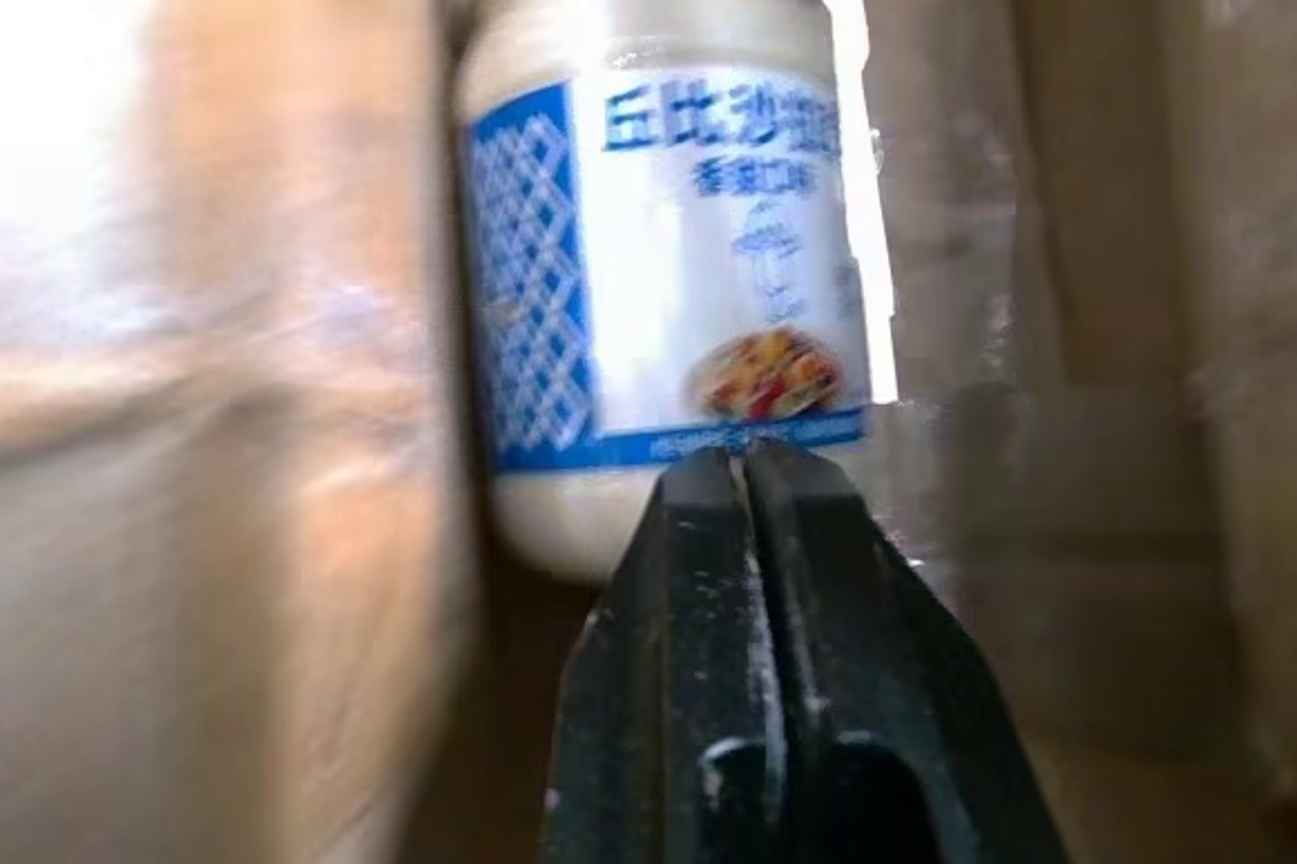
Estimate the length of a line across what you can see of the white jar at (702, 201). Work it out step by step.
Physical size ≈ 5.1 cm
Endpoints: (469, 227), (840, 187)
Size in the image = sqrt((840 - 469)^2 + (227 - 187)^2) = 373 px
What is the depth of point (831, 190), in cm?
12.0
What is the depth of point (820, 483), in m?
0.079
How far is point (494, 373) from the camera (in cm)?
11.5
